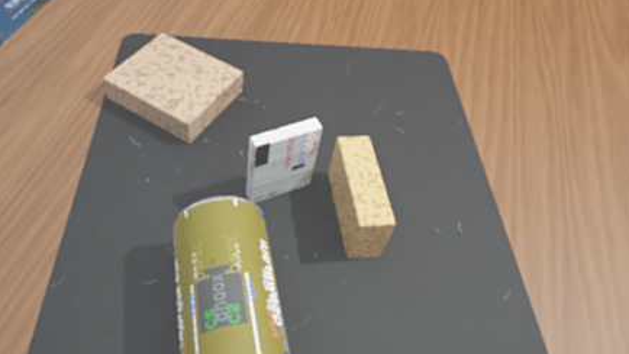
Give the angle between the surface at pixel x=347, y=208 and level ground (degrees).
Around 89 degrees
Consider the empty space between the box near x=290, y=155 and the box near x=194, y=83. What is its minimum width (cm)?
Around 6 centimeters
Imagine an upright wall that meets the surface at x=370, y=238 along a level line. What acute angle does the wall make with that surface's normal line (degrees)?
Around 90 degrees
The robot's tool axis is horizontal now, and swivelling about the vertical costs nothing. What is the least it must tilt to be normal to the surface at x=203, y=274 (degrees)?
Around 62 degrees
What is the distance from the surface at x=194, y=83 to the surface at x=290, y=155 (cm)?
Around 11 centimeters
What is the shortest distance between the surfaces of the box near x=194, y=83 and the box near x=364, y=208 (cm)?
Around 10 centimeters
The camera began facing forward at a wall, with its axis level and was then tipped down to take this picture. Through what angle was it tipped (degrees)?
Around 53 degrees
